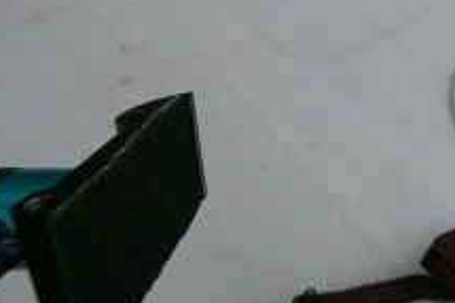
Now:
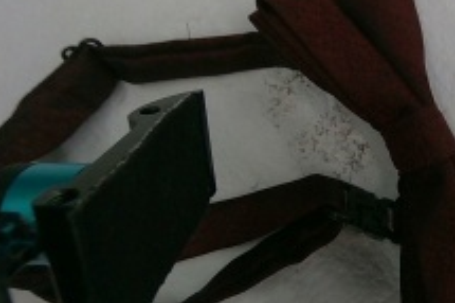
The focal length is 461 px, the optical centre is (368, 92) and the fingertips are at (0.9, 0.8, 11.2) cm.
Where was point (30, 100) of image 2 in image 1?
out of view
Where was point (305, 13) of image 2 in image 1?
out of view
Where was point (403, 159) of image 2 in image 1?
out of view
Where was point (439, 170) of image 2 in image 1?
out of view
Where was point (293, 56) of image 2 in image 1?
out of view
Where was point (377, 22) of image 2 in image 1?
out of view
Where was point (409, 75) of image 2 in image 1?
out of view
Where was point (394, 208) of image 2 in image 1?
out of view
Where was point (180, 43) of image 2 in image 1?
[367, 286]
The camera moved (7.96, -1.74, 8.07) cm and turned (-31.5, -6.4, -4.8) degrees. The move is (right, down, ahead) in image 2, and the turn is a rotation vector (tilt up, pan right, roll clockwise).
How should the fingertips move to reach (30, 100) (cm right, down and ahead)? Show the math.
Match in image 1: out of view, so can't triangulate
Depth ≈ 13.2 cm
Right of the camera = (x − centre x) × depth / focal length = (30 − 368) × 13.2 / 461 = -9.7 cm
Down from the camera = (y − centre y) × depth / focal length = (100 − 92) × 13.2 / 461 = 0.2 cm
From the fingertips = (right, down, depth) − fingertips = (-9.7, 0.2, 13.2) − (0.9, 0.8, 11.2) = (-10.6, -0.6, 2.0) cm
Between the fingers? no
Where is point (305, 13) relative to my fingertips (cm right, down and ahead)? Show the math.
Match in image 1: out of view, so can't triangulate
Depth ≈ 12.9 cm
Right of the camera = (x − centre x) × depth / focal length = (305 − 368) × 12.9 / 461 = -1.8 cm
Down from the camera = (y − centre y) × depth / focal length = (13 − 92) × 12.9 / 461 = -2.2 cm
From the fingertips = (right, down, depth) − fingertips = (-1.8, -2.2, 12.9) − (0.9, 0.8, 11.2) = (-2.7, -3.0, 1.7) cm
Between the fingers? no
